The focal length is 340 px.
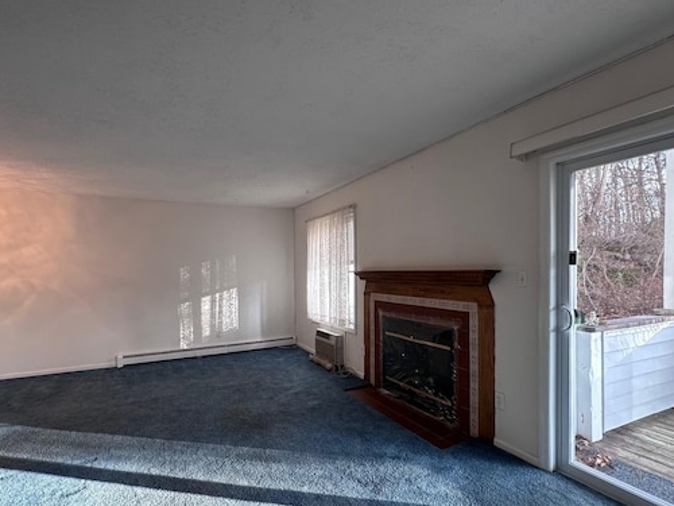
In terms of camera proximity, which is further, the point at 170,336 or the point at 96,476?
the point at 170,336

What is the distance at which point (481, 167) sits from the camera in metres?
2.71

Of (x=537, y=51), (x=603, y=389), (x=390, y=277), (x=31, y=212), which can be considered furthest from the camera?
(x=31, y=212)

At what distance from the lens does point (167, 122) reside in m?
2.38

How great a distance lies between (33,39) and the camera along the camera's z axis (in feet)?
4.82

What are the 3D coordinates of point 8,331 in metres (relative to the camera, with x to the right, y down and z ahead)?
(-4.13, 0.99, 3.92)

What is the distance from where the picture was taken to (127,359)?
4.47 metres

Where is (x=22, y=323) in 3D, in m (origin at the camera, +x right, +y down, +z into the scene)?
(-4.01, 0.90, 3.99)

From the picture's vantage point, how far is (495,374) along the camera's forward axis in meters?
2.55

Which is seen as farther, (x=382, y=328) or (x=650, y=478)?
(x=382, y=328)

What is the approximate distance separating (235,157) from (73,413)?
284 centimetres

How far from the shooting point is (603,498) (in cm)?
198

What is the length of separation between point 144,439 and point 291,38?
290cm

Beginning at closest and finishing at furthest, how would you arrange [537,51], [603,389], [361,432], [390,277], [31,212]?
[537,51]
[603,389]
[361,432]
[390,277]
[31,212]

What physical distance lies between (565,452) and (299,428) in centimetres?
184

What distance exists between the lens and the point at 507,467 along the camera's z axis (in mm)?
2254

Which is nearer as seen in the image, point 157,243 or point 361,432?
point 361,432

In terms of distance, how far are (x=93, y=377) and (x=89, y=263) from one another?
1497mm

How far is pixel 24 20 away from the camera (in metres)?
1.36

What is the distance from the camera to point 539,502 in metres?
1.92

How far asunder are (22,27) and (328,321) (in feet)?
13.3

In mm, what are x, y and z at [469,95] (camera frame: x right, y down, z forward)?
(805, -964, 2268)

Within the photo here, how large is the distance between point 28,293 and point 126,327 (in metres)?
1.20
